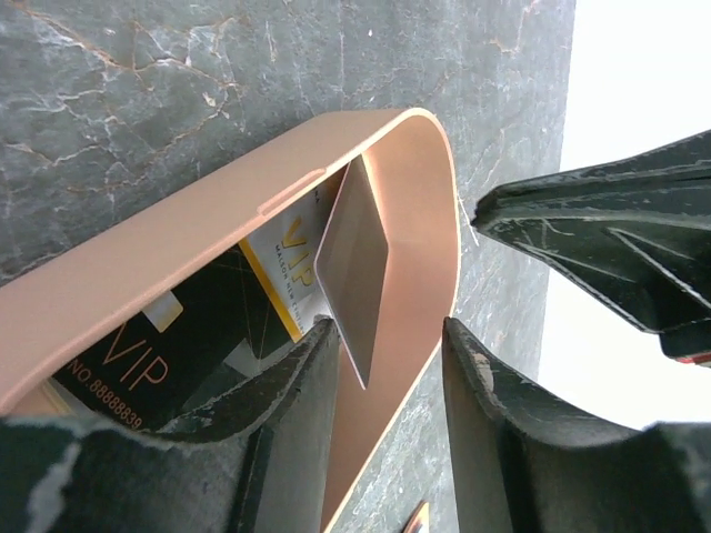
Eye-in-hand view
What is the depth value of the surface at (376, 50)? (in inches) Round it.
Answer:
8 in or so.
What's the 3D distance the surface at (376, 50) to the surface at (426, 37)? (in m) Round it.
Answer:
~0.05 m
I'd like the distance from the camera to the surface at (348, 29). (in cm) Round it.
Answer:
The camera is 19 cm from the surface at (348, 29).
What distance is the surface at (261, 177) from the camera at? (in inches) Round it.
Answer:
The camera is 5 in from the surface at (261, 177).
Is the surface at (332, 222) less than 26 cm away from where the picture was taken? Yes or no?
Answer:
yes
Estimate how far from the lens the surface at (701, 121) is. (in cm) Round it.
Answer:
Looks like 58 cm.
